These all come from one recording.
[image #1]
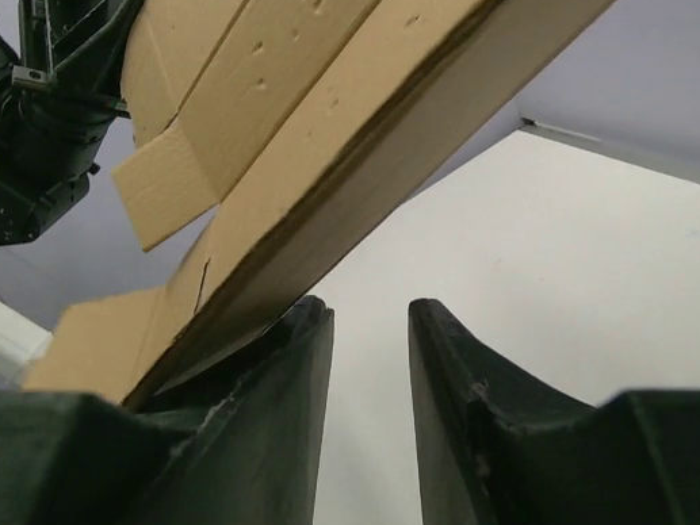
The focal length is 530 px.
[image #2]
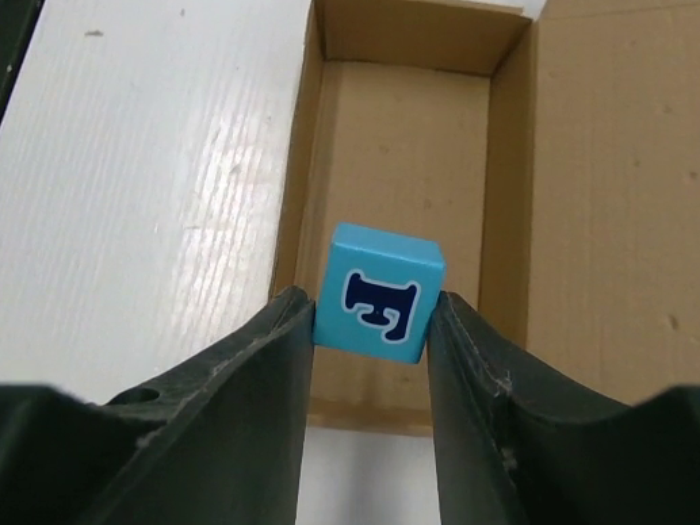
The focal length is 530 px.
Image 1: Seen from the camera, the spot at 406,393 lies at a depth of 0.585 m.
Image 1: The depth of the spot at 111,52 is 0.285 m.
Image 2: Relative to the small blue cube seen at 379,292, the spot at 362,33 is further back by 0.116 m.
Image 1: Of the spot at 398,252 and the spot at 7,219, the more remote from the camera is the spot at 398,252.
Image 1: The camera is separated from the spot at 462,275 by 0.695 m.
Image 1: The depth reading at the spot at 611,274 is 0.574 m.
